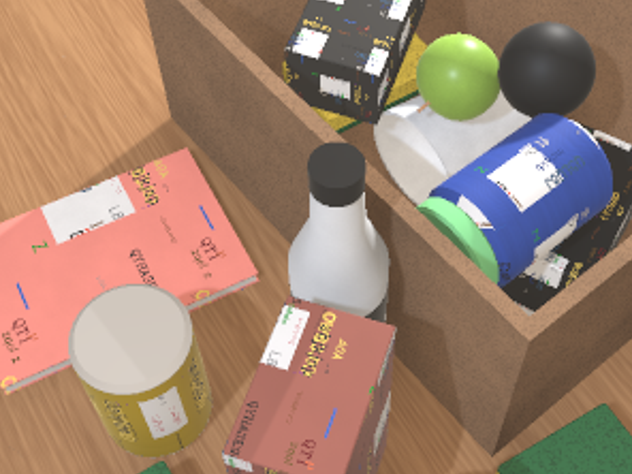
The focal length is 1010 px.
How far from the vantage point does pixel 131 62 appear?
870 millimetres

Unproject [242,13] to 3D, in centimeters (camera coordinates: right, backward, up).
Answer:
(-5.7, -78.9, 17.4)

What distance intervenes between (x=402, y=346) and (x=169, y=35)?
0.276 metres

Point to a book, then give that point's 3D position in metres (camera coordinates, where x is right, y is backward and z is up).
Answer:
[90,255], at (-0.166, -0.751, -0.013)

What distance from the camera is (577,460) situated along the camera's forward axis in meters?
0.635

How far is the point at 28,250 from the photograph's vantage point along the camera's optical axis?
755mm

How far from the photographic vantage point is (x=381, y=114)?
29.04 inches

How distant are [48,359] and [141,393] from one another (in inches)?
5.65

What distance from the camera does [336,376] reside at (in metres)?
0.519

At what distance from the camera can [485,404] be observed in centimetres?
62.5

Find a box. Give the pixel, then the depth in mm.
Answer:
(310,432), 503 mm

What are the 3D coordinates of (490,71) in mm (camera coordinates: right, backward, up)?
(117, -671, 111)

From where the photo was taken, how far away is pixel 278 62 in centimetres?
86.2

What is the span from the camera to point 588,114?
2.609 ft
